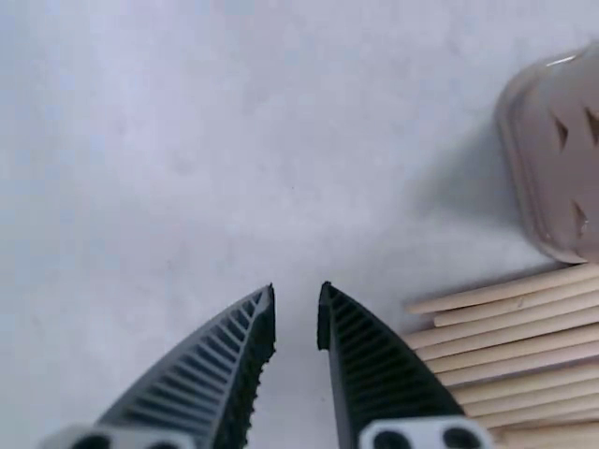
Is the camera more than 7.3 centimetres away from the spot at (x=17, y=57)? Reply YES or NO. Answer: YES
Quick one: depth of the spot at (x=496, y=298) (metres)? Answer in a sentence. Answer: Seen from the camera, the spot at (x=496, y=298) lies at a depth of 0.156 metres.
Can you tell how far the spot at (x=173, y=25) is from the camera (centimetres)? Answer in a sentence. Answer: The spot at (x=173, y=25) lies at roughly 15.3 centimetres from the camera.
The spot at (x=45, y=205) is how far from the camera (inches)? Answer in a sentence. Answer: The spot at (x=45, y=205) is at a depth of 6.6 inches.
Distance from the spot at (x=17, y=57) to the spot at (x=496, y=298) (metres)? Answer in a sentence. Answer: The estimated distance from the spot at (x=17, y=57) to the spot at (x=496, y=298) is 0.199 metres.
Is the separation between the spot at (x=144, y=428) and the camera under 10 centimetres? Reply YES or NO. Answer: YES
